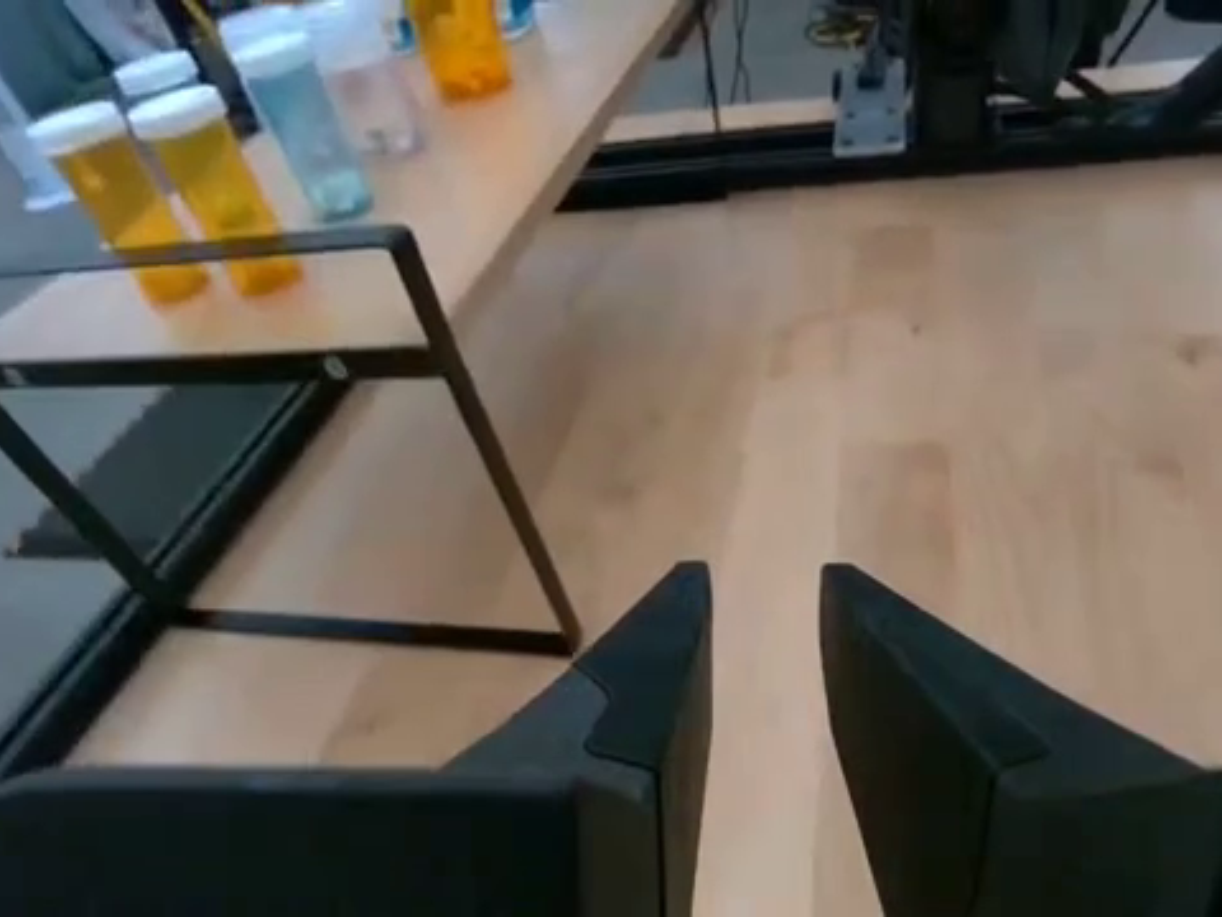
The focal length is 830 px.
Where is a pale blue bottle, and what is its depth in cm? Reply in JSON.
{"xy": [276, 64], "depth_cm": 27.7}
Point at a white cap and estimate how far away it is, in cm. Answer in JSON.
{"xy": [82, 126], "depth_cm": 24.8}
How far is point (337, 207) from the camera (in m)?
0.311
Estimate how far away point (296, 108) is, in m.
0.288
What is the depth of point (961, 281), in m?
0.474
